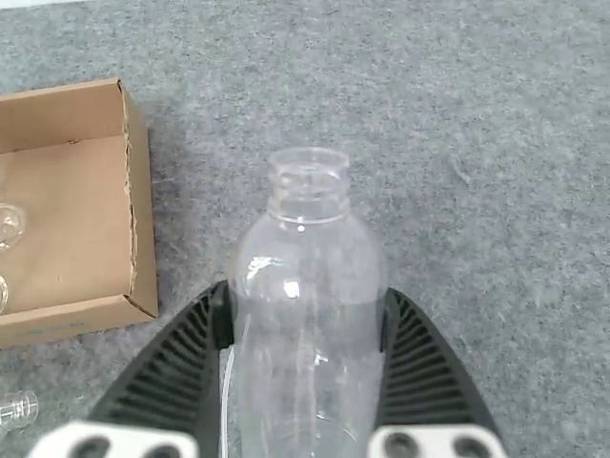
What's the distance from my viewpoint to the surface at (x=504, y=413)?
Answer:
Maybe 24.4 cm.
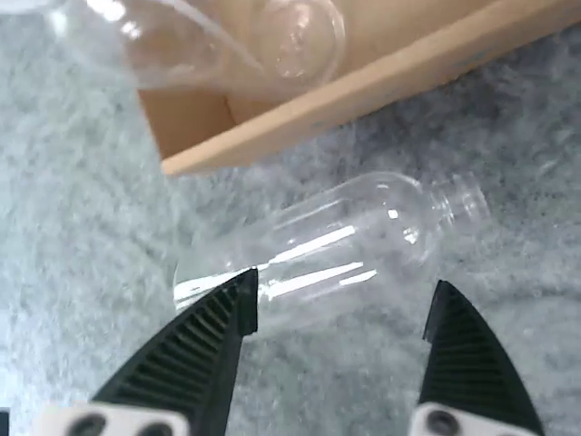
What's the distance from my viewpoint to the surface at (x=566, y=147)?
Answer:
Maybe 14.3 cm.
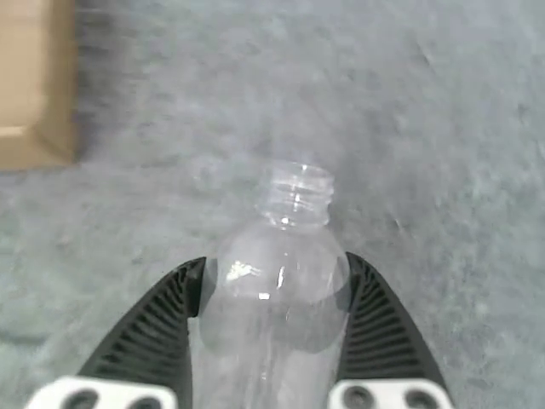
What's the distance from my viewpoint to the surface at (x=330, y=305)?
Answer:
Maybe 12.6 cm.
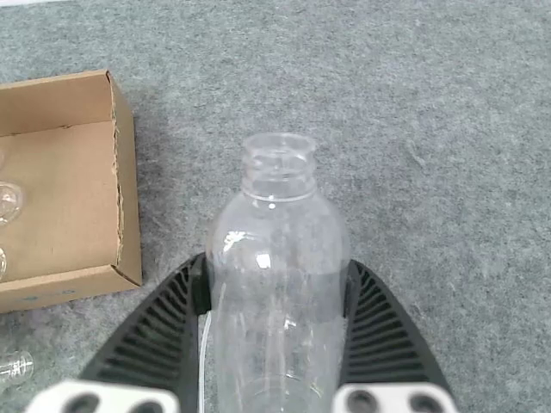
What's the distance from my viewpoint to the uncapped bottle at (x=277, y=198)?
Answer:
Maybe 13.0 cm.
